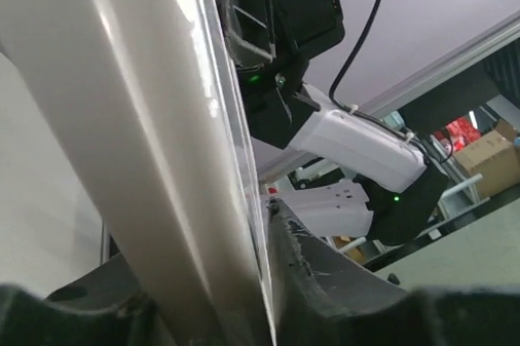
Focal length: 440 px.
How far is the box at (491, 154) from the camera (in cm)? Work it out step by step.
True size ~ 46.4 cm
Edges: (480, 137), (512, 185)
Apparent size = sqrt((512 - 480)**2 + (185 - 137)**2) = 58 px
Depth = focal length * true size / apparent size = 440 * 46.4 / 58 = 352.0 cm
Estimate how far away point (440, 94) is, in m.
0.95
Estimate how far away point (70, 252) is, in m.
0.52
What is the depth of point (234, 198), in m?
0.07
